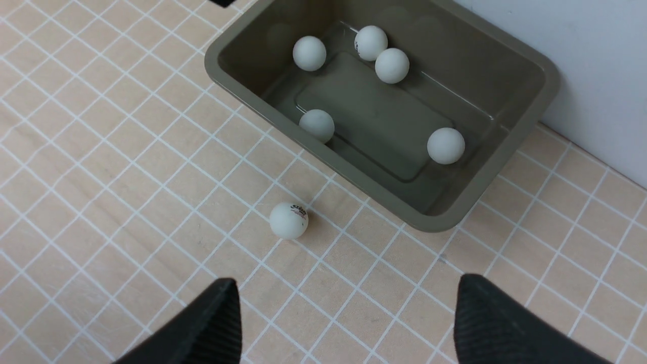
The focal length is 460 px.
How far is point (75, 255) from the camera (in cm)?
48.5
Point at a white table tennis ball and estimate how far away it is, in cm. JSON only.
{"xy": [288, 215], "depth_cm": 46.0}
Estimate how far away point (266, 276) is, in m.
0.476
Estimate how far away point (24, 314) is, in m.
0.463
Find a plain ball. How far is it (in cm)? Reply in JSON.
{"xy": [309, 51], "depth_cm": 54.8}
